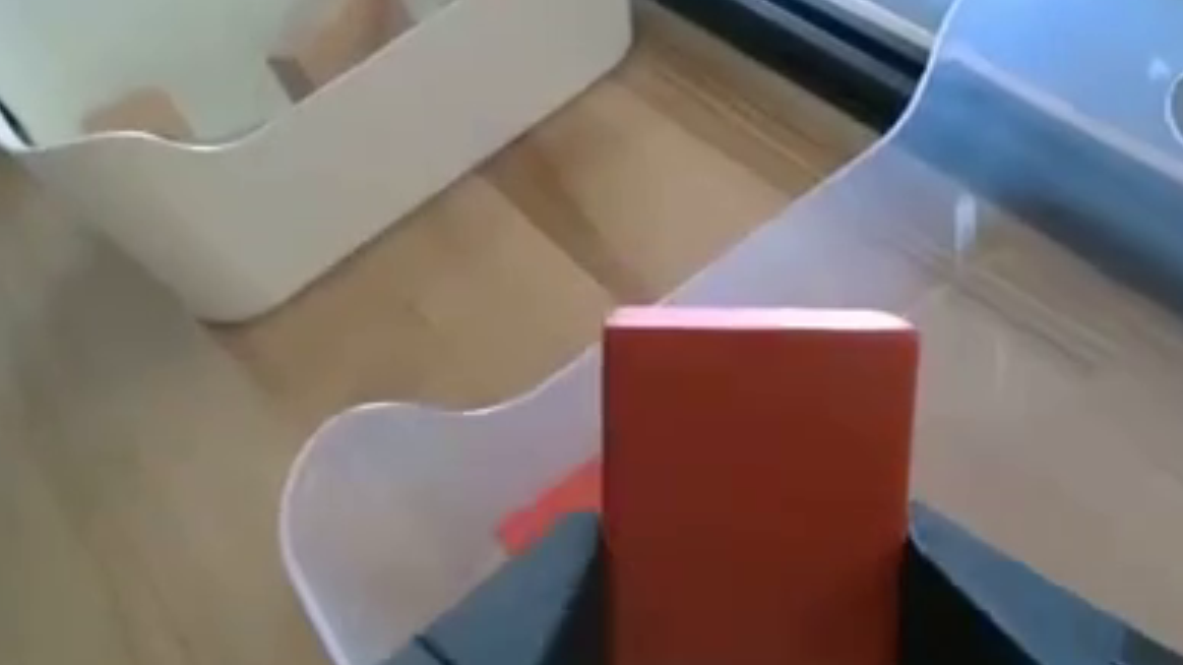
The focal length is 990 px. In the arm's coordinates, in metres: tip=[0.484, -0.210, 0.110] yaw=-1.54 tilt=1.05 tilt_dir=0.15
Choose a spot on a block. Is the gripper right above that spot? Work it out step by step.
Block: at (751, 395)
Going straight down, the gripper lands at: (749, 551)
Gap right in the picture ≈ 0.004 m
Gap up in the picture ≈ 0.001 m
Picture right, in the arm's axes = (cos(yaw), sin(yaw)) = (cos(-1.54), sin(-1.54)) = (0.031, -1.000)
Picture up, in the arm's axes = (-sin(yaw), cos(yaw)) = (1.000, 0.031)
Move = gap right * picture right + gap up * picture up = 0.004 * (0.031, -1.000) + 0.001 * (1.000, 0.031) = (0.001, -0.004) m
Target = tip + move = (0.484, -0.210) + (0.001, -0.004) = (0.485, -0.214) m
Length of the move = sqrt(0.001^2 + (-0.004)^2) = 0.004 m
Lined up (within 0.02 m)? 0.004 < 0.02, so yes
